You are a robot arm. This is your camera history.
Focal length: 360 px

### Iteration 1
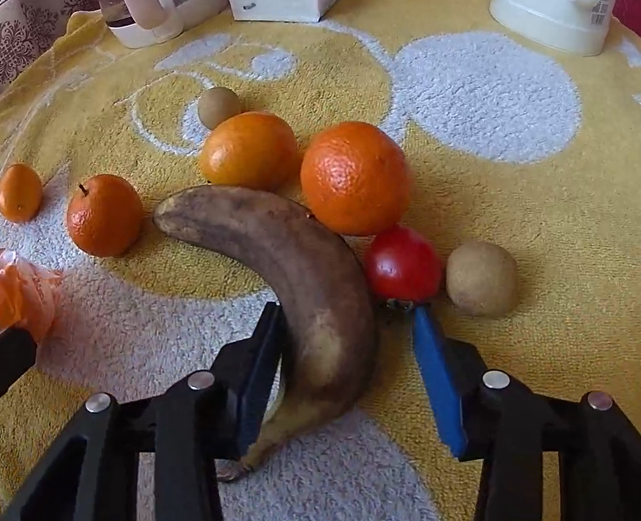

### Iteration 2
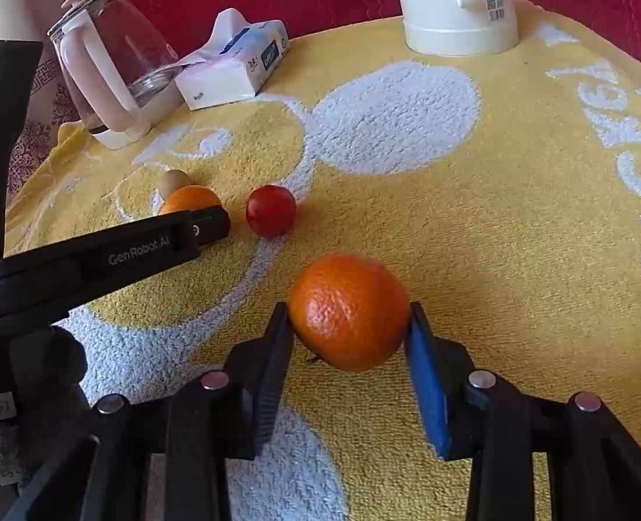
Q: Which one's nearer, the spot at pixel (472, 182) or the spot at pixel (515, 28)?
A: the spot at pixel (472, 182)
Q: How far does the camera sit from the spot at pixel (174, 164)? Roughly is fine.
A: 0.28m
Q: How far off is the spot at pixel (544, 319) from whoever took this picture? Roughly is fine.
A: 0.12m
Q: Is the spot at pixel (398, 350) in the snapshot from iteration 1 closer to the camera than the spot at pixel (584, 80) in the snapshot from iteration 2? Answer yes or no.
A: yes
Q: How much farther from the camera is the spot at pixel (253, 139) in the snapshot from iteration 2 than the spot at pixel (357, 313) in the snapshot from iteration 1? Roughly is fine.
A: 0.15m
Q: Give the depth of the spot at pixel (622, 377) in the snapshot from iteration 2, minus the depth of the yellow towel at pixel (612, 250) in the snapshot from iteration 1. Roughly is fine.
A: -0.03m
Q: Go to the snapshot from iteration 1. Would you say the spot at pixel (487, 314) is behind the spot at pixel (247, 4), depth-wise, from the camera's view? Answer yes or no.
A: no
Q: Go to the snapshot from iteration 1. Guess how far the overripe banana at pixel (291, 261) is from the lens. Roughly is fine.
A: 0.12m
